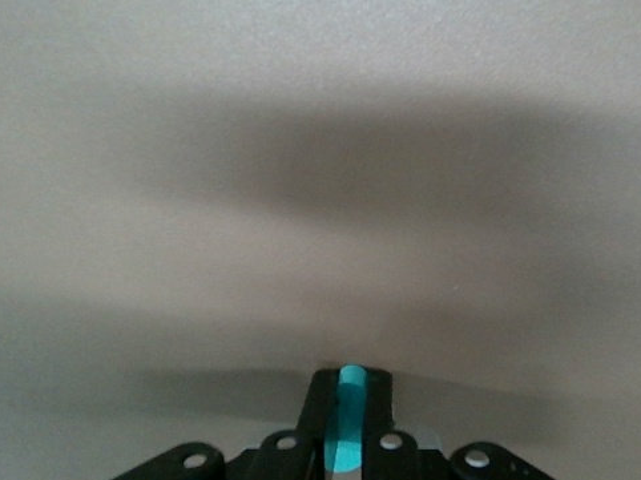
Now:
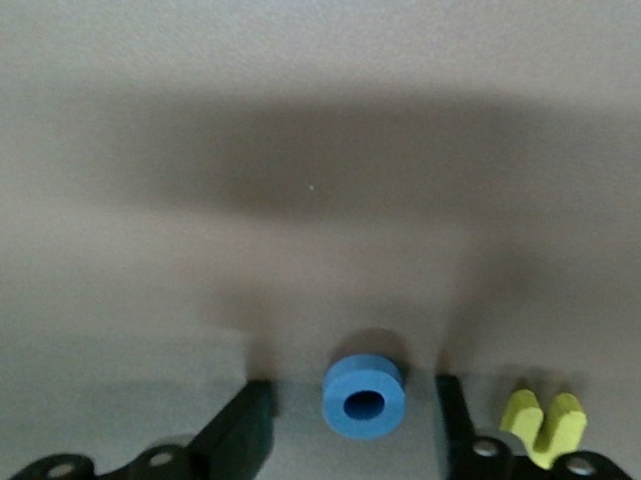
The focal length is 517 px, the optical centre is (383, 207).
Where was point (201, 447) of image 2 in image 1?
on the gripper
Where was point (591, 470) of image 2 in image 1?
on the gripper
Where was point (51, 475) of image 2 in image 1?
on the gripper
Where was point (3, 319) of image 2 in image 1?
out of view
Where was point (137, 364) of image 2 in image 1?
out of view
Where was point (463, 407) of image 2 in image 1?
on the gripper
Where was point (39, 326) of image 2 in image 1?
out of view
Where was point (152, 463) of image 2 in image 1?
on the gripper
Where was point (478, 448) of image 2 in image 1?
on the gripper
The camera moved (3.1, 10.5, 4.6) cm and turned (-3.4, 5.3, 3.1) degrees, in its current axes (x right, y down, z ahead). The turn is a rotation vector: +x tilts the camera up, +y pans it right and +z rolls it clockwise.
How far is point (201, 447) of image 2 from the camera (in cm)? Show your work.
In image 1: it moves with the camera, so can't triangulate
Depth ~ 11.6 cm
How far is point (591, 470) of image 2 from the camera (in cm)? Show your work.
In image 1: it moves with the camera, so can't triangulate
Depth ~ 10.3 cm
